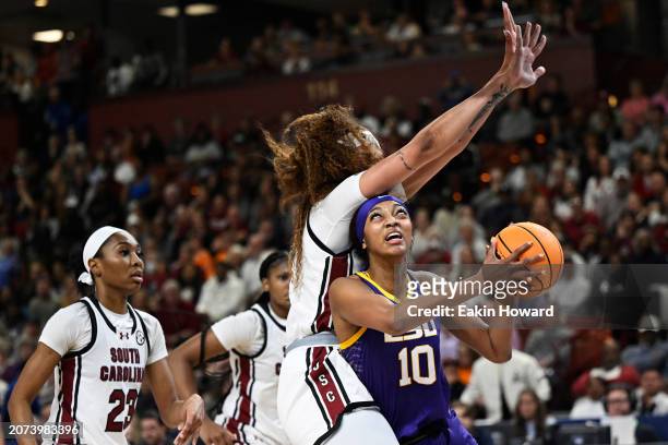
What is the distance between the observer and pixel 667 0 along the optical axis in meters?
19.8

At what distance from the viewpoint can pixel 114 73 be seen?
886 inches

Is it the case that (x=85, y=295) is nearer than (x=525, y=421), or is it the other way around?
(x=85, y=295)

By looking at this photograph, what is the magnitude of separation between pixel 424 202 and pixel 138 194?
575cm

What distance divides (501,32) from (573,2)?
1.26m

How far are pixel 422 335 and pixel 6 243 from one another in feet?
49.9

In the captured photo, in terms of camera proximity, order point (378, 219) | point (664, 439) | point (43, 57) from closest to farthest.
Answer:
point (378, 219) < point (664, 439) < point (43, 57)

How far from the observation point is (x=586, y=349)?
11.8m

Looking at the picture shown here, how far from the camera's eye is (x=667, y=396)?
10.5 metres

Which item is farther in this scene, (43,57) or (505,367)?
(43,57)

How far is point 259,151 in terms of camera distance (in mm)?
18297

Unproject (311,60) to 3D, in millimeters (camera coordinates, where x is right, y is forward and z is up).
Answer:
(-370, 20312, 2682)

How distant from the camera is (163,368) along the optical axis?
648cm

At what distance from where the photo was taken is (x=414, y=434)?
194 inches

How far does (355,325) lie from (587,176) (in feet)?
33.3

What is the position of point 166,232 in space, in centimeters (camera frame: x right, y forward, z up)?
(-244, 1788, -15)

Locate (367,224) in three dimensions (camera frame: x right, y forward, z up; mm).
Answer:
(133, 4902, -7)

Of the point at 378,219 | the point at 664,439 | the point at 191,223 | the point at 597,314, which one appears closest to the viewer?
the point at 378,219

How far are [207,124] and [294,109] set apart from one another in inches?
72.0

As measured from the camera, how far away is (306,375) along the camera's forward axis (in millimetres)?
4953

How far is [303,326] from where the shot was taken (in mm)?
5078

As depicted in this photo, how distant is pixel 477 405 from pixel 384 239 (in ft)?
21.2
